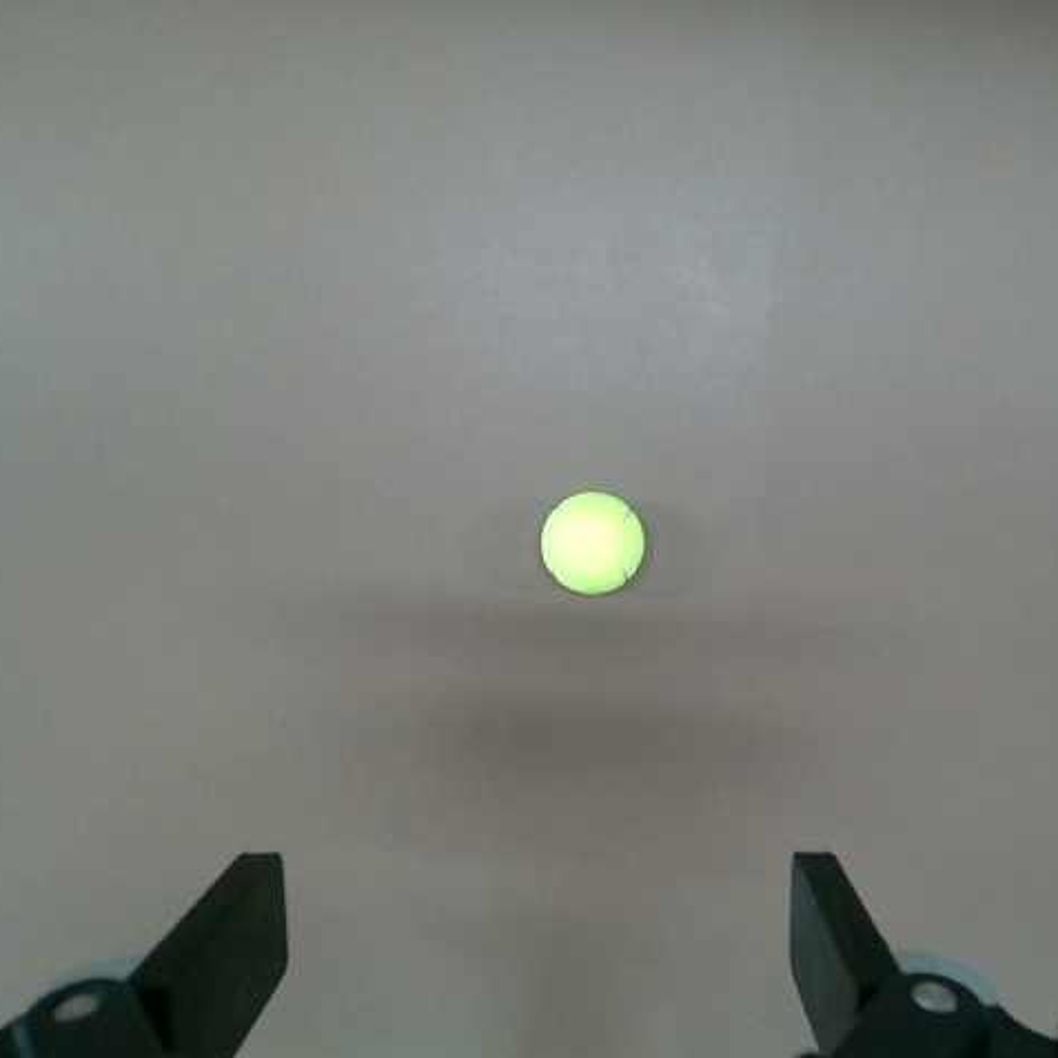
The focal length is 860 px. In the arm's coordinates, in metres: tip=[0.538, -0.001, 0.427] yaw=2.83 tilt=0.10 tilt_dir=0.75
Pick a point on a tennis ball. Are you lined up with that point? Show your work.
Tennis ball: pixel (595, 542)
Where the gripper would land: (607, 536)
Error right in the image ≈ -0.008 m
Error up in the image ≈ -0.004 m
Image right, in the arm's axes = (cos(yaw), sin(yaw)) = (cos(2.83), sin(2.83)) = (-0.952, 0.307)
Image up, in the arm's axes = (-sin(yaw), cos(yaw)) = (-0.307, -0.952)
Move = error right × image right + error up × image up = -0.008 × (-0.952, 0.307) + (-0.004) × (-0.307, -0.952) = (0.009, 0.001) m
Goal = tip + move = (0.538, -0.001) + (0.009, 0.001) = (0.547, 0.000) m
Distance to move = √(0.009² + 0.001²) = 0.009 m
Lined up (within 0.02 m)? 0.009 < 0.02, so yes
